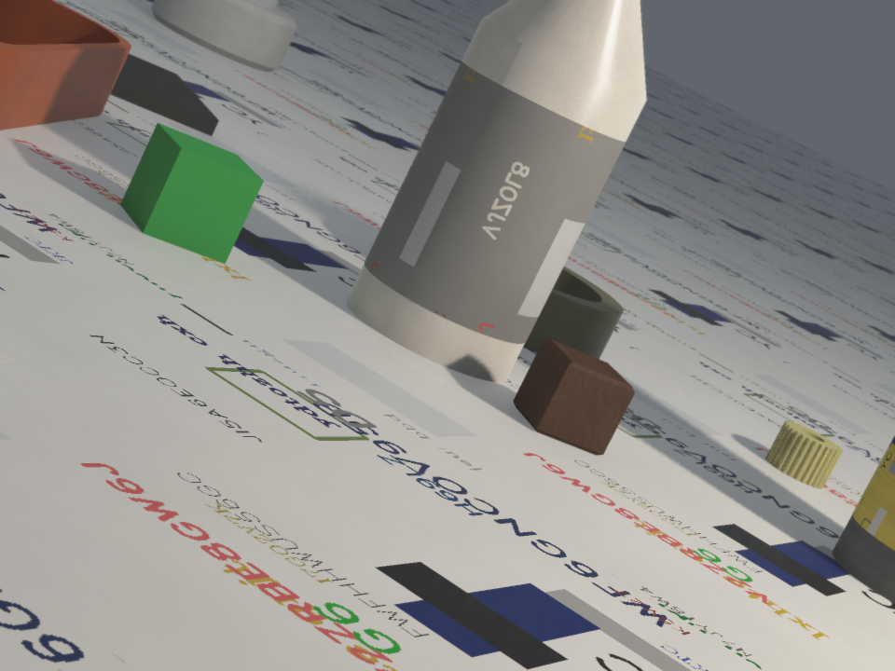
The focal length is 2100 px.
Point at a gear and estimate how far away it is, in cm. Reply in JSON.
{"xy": [804, 455], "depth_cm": 80.7}
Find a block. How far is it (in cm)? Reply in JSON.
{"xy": [573, 397], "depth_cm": 67.1}
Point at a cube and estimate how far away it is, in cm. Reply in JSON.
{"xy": [191, 193], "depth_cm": 68.1}
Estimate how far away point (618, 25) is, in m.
0.693
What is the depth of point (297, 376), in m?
0.595
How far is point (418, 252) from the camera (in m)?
0.699
